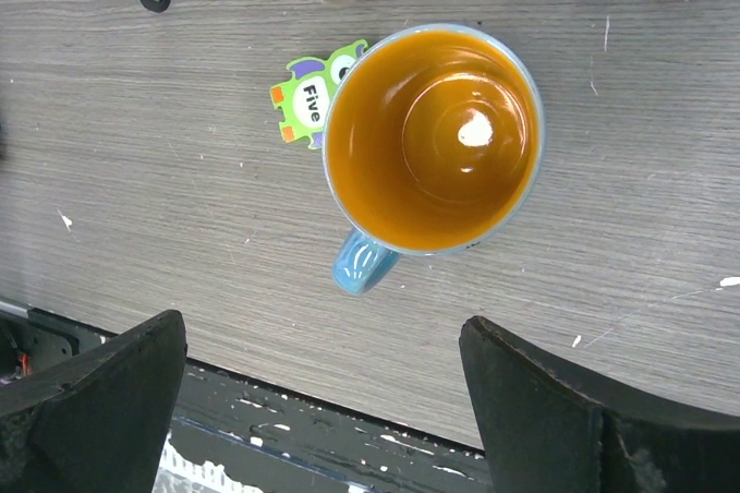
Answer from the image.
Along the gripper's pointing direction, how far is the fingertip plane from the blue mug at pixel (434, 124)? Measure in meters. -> Close to 0.158 m.
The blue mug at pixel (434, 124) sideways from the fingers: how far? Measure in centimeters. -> My estimate is 6.4 cm right.
